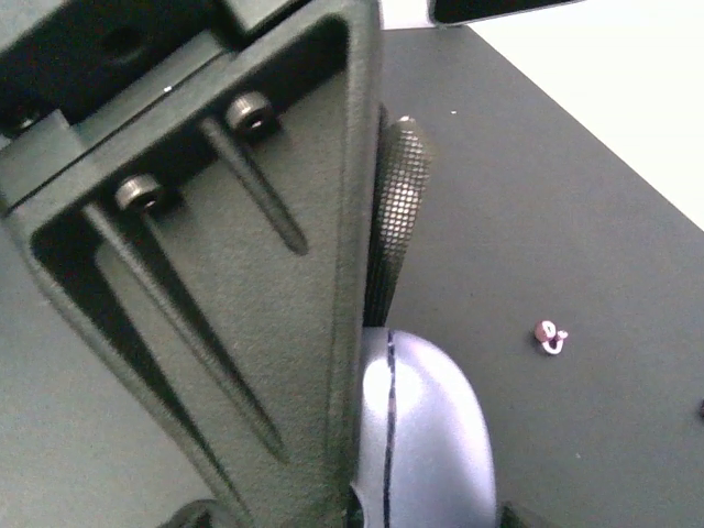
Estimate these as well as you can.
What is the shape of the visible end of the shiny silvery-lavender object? Rounded, like a dome
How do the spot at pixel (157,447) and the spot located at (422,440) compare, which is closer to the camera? the spot located at (422,440)
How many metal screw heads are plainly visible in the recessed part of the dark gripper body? Two
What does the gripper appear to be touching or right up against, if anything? It appears to be right up against a smooth, silvery-lavender rounded object with a dark seam.
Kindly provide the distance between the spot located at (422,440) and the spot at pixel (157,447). 24.5 cm
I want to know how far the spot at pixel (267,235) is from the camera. 7.8 cm
